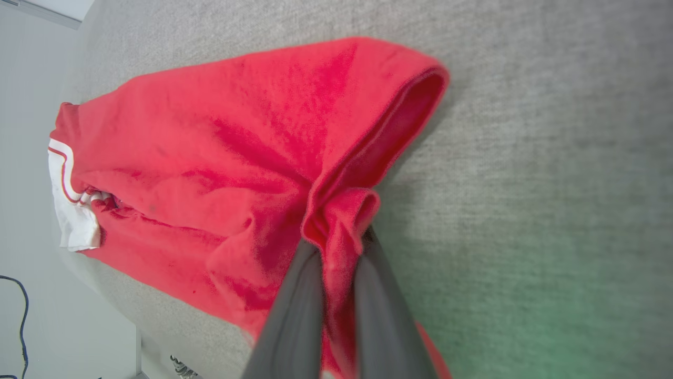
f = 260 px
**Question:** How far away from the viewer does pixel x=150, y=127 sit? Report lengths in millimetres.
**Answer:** ~170 millimetres

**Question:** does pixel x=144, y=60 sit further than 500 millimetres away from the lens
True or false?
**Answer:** False

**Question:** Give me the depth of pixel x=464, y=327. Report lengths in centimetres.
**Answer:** ~9.0 centimetres

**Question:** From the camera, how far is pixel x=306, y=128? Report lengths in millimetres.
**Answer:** ~113 millimetres

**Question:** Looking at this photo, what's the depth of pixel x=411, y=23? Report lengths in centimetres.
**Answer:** ~9.3 centimetres

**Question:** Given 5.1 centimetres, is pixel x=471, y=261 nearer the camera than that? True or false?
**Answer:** False

